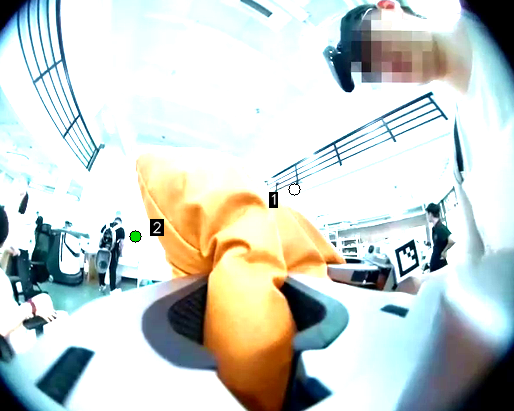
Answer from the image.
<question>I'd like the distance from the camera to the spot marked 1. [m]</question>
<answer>3.58 m</answer>
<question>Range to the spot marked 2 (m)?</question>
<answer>2.68 m</answer>
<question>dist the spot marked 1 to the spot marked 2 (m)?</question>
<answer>4.58 m</answer>
